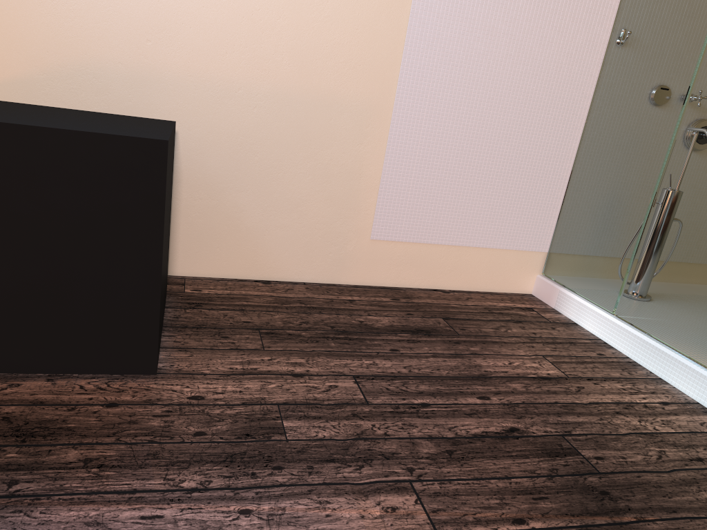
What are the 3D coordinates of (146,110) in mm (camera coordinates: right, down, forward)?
(-932, -803, 2749)

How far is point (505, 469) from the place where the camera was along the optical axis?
178cm

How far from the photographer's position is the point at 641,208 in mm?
2813

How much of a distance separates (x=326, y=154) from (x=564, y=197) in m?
1.37

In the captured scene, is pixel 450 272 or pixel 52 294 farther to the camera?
pixel 450 272

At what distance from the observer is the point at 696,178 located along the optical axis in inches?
99.1

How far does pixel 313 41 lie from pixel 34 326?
1762mm

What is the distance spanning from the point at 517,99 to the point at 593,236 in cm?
80

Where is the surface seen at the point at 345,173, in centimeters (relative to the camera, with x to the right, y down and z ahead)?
(-4, -58, 306)

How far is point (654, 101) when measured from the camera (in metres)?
2.79

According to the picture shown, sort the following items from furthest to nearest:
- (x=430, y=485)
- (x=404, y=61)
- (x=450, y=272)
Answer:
(x=450, y=272)
(x=404, y=61)
(x=430, y=485)

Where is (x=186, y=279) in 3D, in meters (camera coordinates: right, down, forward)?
(-0.83, -0.05, 3.02)

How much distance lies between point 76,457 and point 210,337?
0.86 m

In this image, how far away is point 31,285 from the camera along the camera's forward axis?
1825mm

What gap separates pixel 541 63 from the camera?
310 cm

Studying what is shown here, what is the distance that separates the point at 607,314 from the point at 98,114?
7.95 feet

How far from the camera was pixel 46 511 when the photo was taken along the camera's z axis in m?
1.38

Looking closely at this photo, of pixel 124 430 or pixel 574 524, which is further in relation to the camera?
pixel 124 430

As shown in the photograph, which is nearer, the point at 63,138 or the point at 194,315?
the point at 63,138

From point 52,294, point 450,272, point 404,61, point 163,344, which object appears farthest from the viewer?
point 450,272

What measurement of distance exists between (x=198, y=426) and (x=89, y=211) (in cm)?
70

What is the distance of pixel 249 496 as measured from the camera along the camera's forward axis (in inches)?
59.8

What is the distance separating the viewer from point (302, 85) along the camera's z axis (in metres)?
2.87
